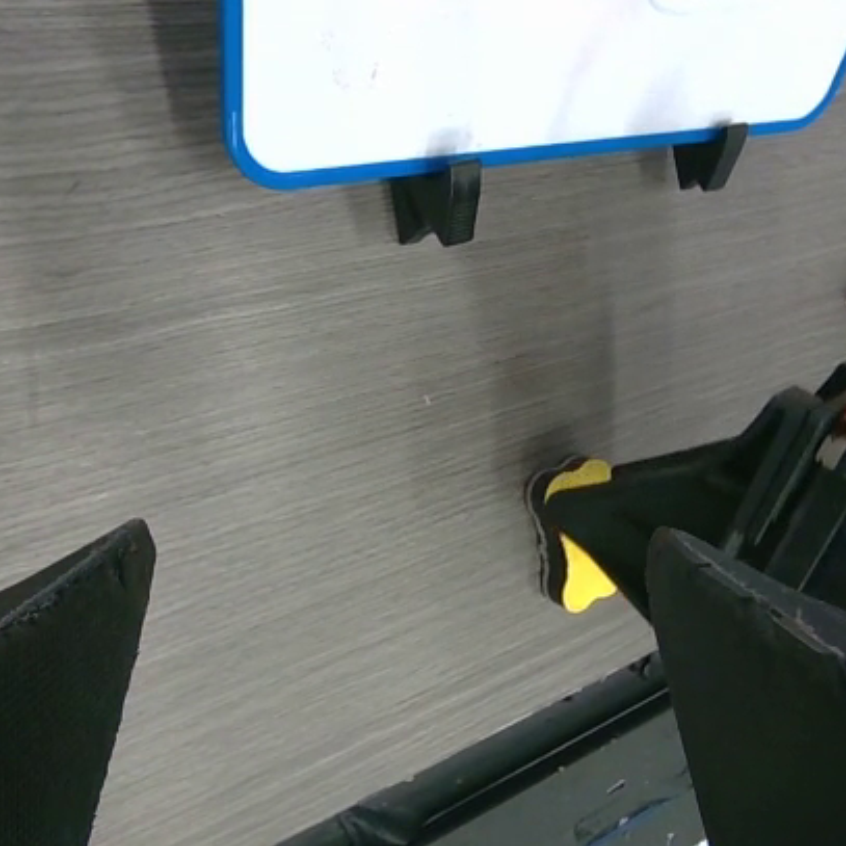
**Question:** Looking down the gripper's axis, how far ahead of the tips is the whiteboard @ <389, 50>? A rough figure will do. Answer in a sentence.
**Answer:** In the pointing direction, the distance still to close between the jaws and the whiteboard @ <389, 50> is 17 cm.

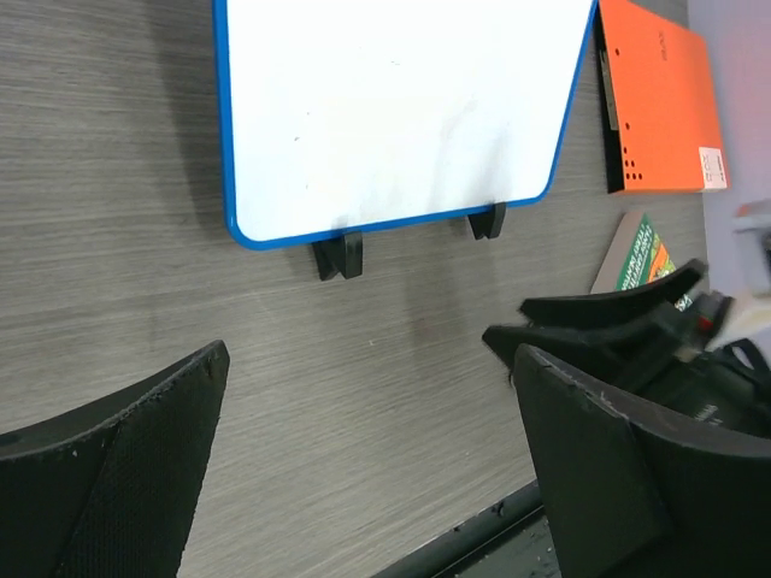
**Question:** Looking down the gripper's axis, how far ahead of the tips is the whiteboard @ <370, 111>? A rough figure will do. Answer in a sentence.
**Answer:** In the pointing direction, the distance still to close between the jaws and the whiteboard @ <370, 111> is 19 cm.

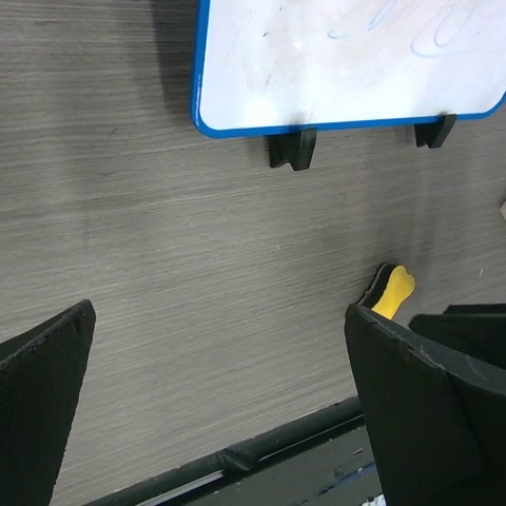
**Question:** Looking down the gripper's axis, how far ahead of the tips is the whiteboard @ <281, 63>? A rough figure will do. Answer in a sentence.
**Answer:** In the pointing direction, the distance still to close between the jaws and the whiteboard @ <281, 63> is 17 cm.

